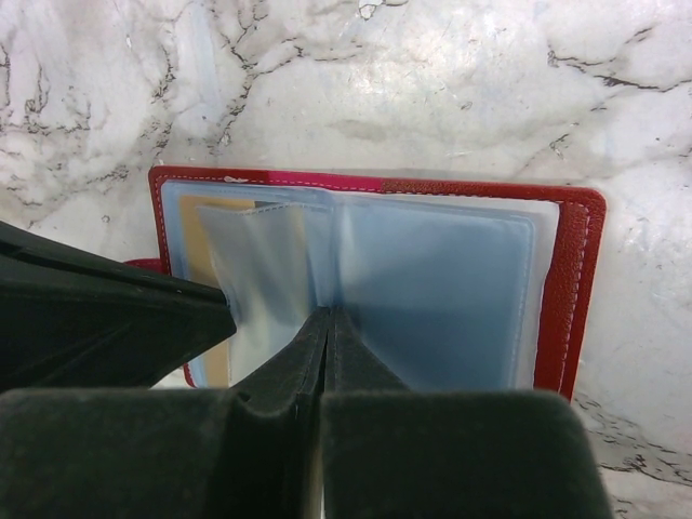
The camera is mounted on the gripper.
From the viewpoint of this photo, the spot at x=409, y=77 is 11.7 cm away.
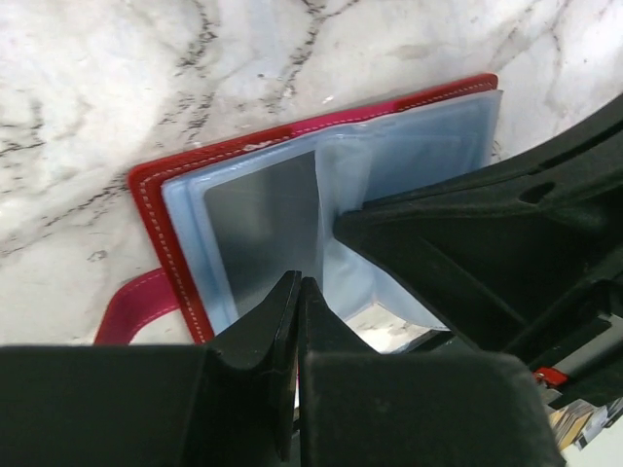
From the viewpoint of this photo, the spot at x=59, y=175 is 11.3 cm away.
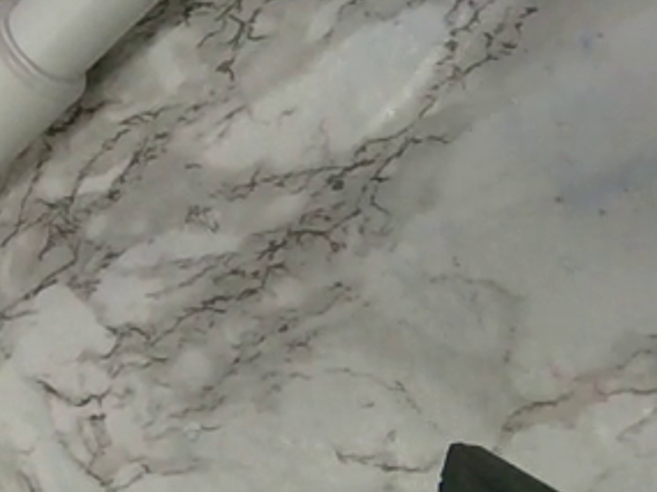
From the viewpoint of this photo, the spot at x=401, y=54 is 23.2 cm away.
